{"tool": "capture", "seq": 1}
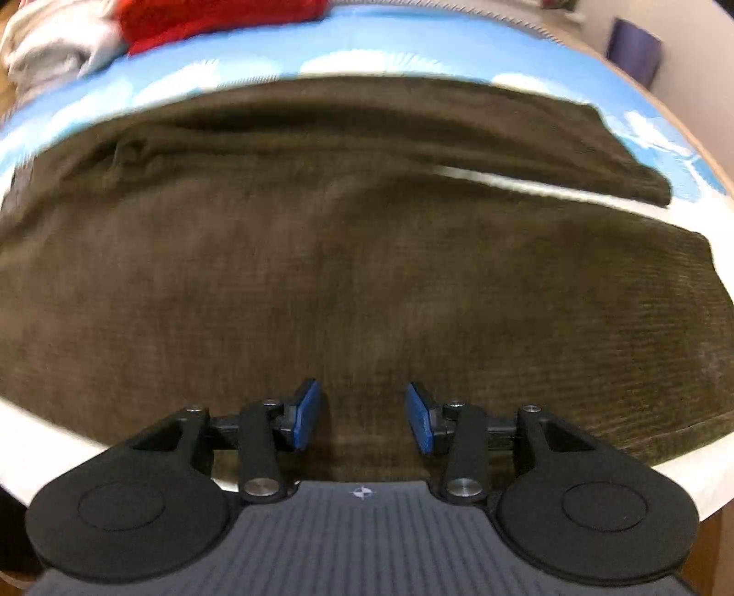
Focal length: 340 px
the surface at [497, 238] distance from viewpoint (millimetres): 242
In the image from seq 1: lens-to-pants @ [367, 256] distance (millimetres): 226
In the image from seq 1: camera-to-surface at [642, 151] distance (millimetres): 388
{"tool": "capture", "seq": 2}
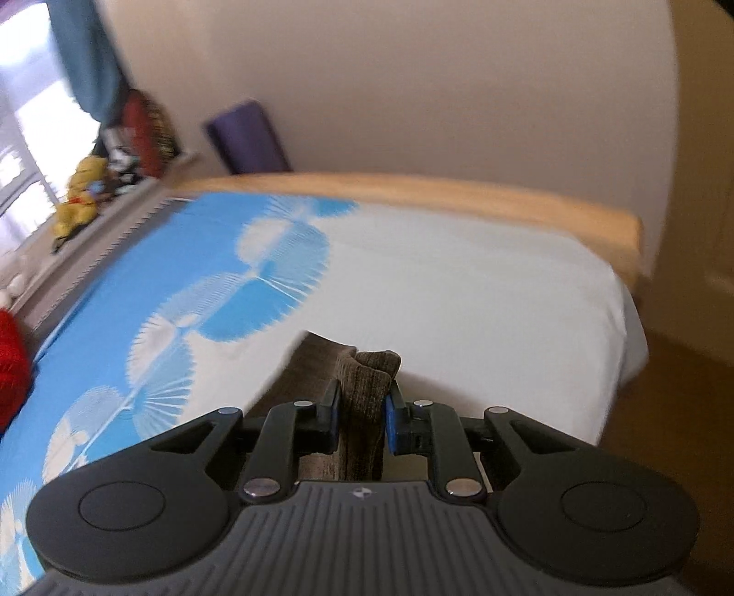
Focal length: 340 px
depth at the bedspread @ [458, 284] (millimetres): 387
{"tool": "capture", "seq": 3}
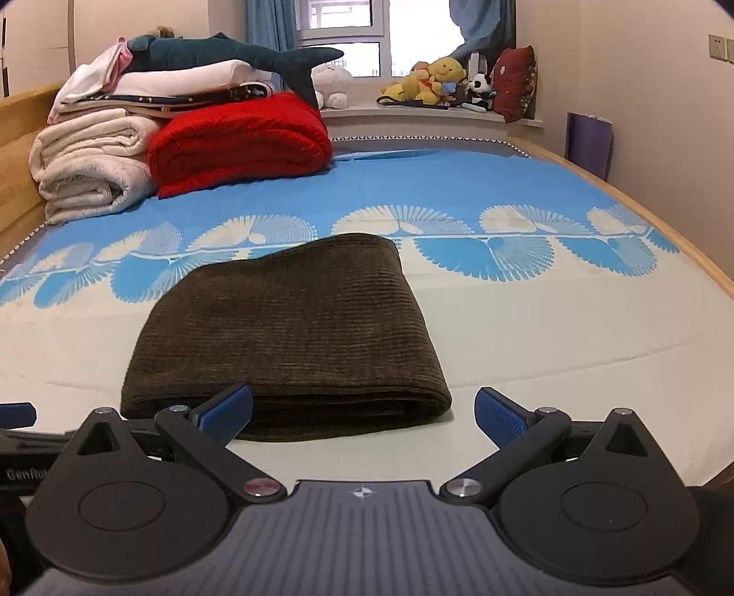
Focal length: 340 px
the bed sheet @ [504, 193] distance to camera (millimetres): 816
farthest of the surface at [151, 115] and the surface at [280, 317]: surface at [151, 115]
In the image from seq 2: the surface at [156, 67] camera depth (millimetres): 918
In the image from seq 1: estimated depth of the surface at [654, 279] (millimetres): 229
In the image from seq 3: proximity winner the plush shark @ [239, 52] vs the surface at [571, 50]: plush shark @ [239, 52]
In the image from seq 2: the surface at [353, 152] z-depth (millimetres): 1001
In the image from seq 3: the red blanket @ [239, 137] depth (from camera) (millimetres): 852
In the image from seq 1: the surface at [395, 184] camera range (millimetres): 261
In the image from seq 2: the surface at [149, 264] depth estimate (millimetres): 780
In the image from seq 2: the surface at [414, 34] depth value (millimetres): 601
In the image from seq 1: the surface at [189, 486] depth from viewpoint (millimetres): 53
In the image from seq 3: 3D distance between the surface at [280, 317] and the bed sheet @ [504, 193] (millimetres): 712
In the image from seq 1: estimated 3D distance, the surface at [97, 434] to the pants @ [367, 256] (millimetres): 215
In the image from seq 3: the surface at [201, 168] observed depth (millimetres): 913
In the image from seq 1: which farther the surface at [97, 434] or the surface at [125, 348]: surface at [125, 348]
